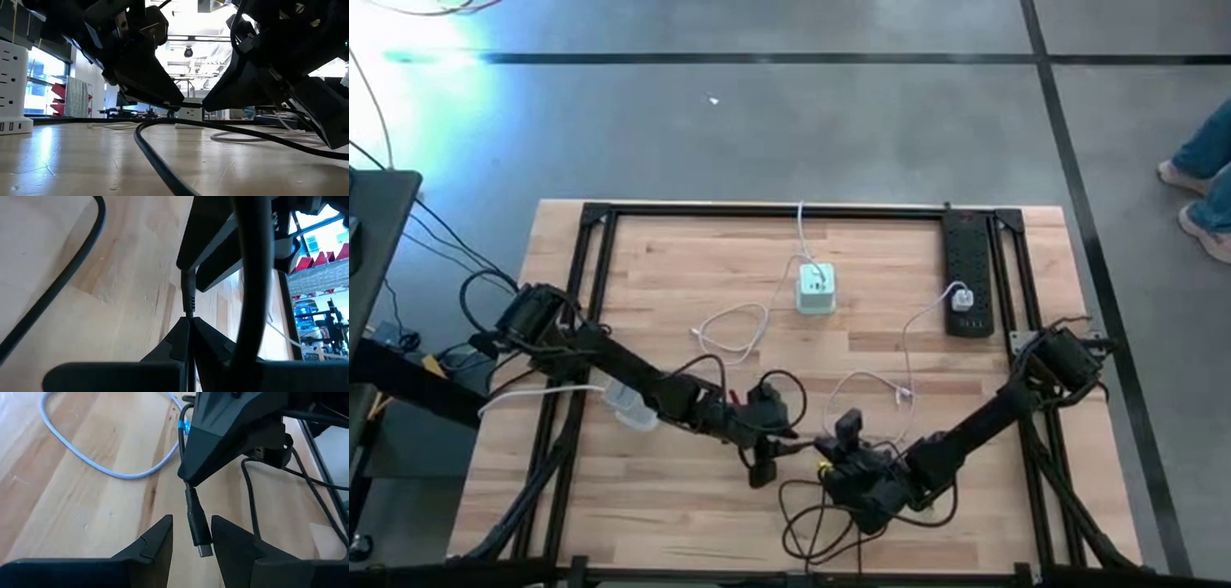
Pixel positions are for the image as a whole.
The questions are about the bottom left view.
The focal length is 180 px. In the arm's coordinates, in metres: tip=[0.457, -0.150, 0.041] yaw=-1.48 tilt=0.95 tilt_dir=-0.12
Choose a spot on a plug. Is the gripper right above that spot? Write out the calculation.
Plug: pixel (204, 550)
Going straight down, the gripper lands at: (192, 522)
Error right in the picture ≈ 0.004 m
Error up in the picture ≈ -0.018 m
Picture right, in the arm's axes = (cos(yaw), sin(yaw)) = (cos(-1.48), sin(-1.48)) = (0.091, -0.996)
Picture up, in the arm's axes = (-sin(yaw), cos(yaw)) = (0.996, 0.091)
Move = error right · picture right + error up · picture up = 0.004 · (0.091, -0.996) + (-0.018) · (0.996, 0.091) = (-0.018, -0.006) m
Target = tip + move = (0.457, -0.150) + (-0.018, -0.006) = (0.439, -0.156) m
Length of the move = √((-0.018)² + (-0.006)²) = 0.019 m
Lined up (within 0.02 m)? 0.019 < 0.02, so yes
